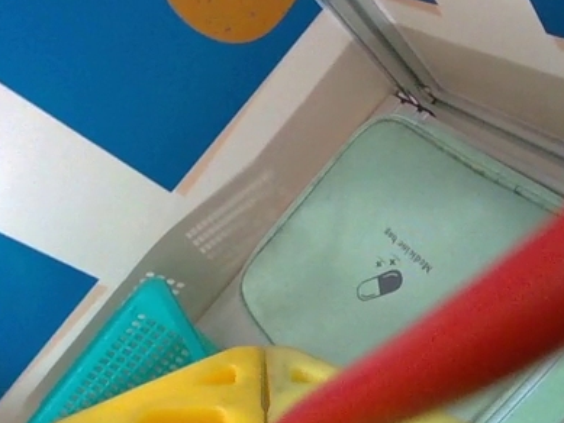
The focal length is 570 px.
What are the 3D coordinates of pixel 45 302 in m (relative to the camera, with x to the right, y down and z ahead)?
(-0.251, 0.096, 0.600)

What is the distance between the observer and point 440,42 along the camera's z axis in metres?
0.549

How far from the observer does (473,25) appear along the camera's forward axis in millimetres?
467

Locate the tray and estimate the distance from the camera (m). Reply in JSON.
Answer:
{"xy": [376, 218], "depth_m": 0.467}

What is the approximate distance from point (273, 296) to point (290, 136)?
21.6 centimetres

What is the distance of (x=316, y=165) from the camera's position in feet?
2.245

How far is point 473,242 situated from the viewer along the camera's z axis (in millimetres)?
405

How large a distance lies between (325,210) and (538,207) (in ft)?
0.584

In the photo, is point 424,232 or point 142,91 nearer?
point 424,232

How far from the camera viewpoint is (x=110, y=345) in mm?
605

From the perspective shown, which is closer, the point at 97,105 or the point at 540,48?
the point at 540,48

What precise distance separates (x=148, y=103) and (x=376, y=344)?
0.308 metres

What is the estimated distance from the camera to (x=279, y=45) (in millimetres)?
582

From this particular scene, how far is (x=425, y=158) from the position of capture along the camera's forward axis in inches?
18.17

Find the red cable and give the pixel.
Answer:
(521, 289)

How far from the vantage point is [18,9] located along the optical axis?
1.482ft

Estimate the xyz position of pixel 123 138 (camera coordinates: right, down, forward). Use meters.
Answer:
(-0.156, -0.072, 0.551)

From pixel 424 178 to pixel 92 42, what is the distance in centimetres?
31.0

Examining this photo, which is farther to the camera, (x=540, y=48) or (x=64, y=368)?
(x=64, y=368)
